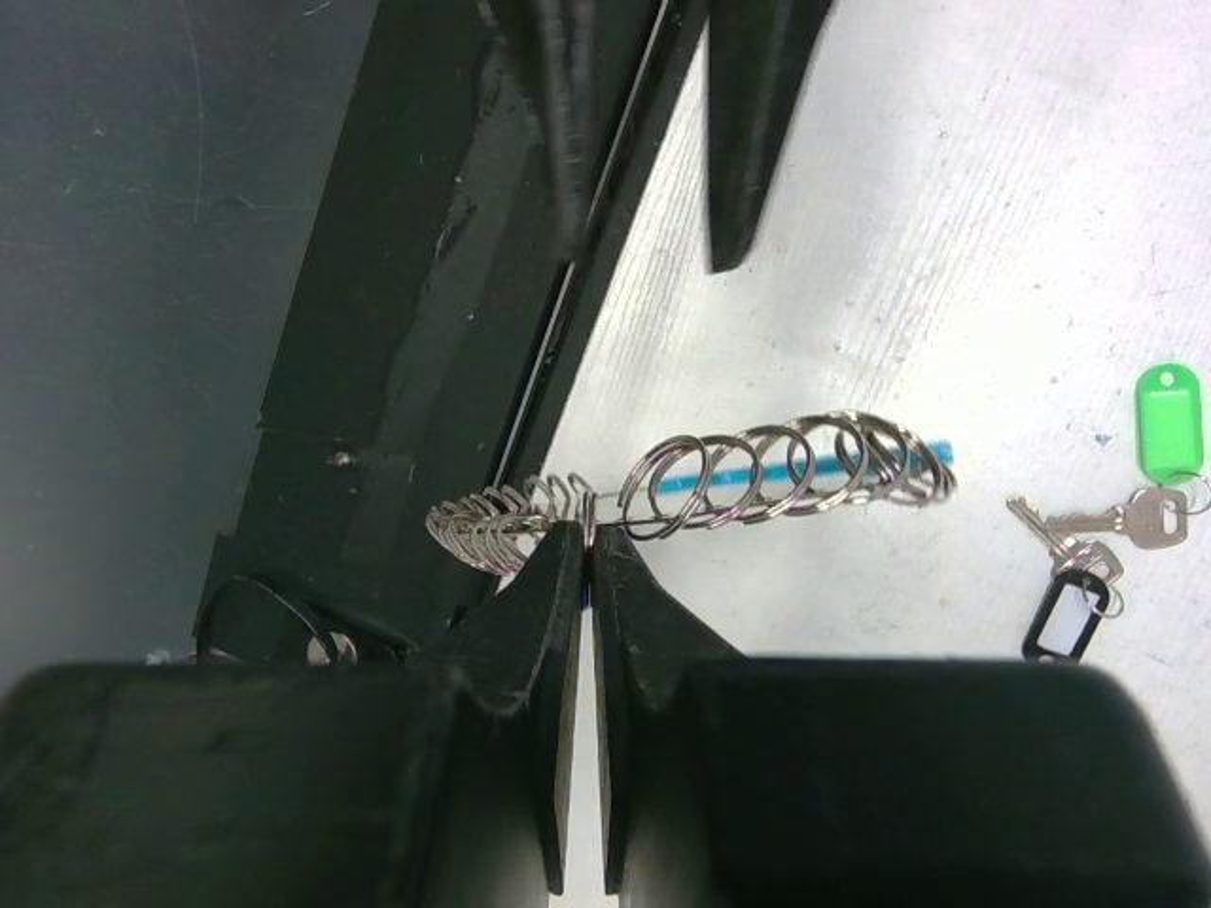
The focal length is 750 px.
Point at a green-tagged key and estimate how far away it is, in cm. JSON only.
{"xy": [1166, 396], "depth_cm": 29.8}
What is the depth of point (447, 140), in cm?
36.2
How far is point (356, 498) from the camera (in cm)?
39.1
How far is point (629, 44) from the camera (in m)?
0.344
